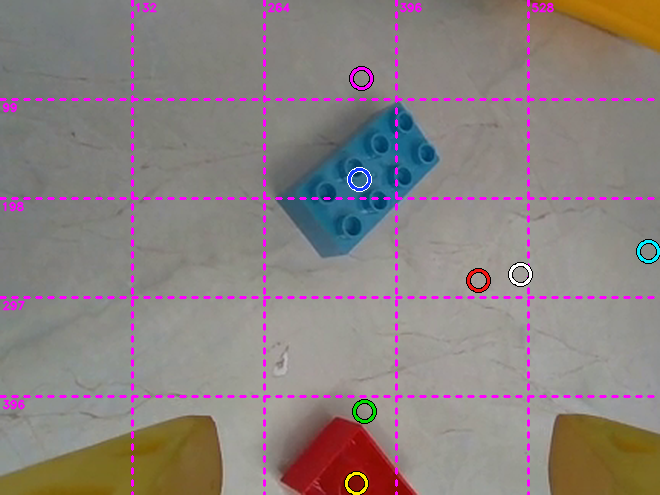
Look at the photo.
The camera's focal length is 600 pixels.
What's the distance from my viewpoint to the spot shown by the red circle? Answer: The depth is 284 millimeters.
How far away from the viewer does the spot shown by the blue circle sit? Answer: I'd say 235 millimeters.
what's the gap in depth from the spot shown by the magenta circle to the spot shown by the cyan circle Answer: 85 millimeters, approximately.
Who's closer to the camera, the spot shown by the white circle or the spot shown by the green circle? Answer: The nearer one is the spot shown by the green circle.
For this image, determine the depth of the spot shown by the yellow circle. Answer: 222 millimeters or so.
